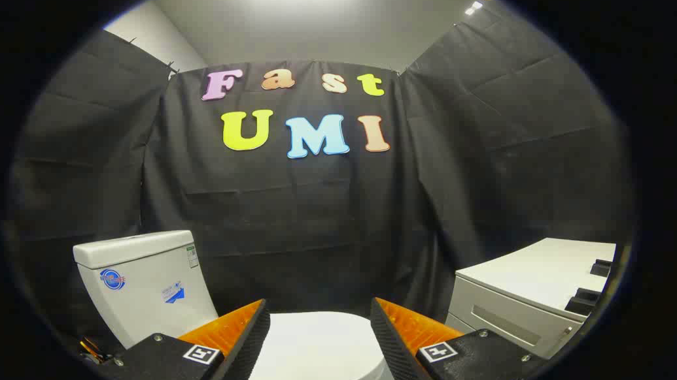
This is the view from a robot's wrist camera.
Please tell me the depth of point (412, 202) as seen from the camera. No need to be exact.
1.3 metres
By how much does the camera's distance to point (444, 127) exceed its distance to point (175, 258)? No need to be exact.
0.7 metres
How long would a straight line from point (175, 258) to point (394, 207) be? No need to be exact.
1.2 metres
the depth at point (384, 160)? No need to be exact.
1.4 metres
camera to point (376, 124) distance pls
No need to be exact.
1.5 metres
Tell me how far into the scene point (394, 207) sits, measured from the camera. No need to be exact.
1.3 metres
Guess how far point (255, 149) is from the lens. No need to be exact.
1.2 metres
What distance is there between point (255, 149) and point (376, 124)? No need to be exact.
0.8 metres
